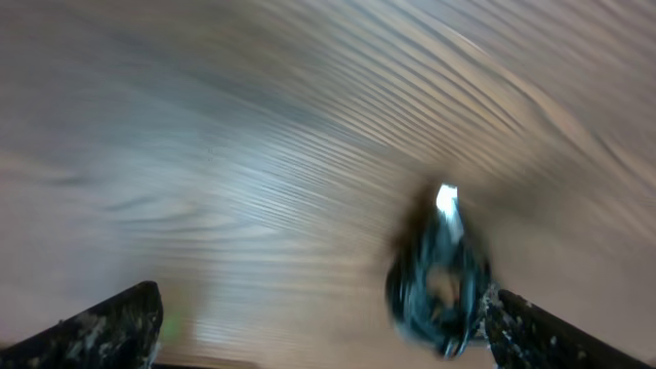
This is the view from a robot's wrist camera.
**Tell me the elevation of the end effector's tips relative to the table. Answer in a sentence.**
The tips are 4.8 inches up.

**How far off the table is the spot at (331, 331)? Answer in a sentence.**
It's 0.0 inches up.

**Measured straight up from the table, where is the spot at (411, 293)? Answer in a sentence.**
Its height is 1.1 inches.

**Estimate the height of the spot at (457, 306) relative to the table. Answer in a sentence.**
It's 1.6 inches up.

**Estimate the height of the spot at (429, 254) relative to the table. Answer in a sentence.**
Its height is 0.6 inches.

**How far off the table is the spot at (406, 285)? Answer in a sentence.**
It's 0.9 inches up.

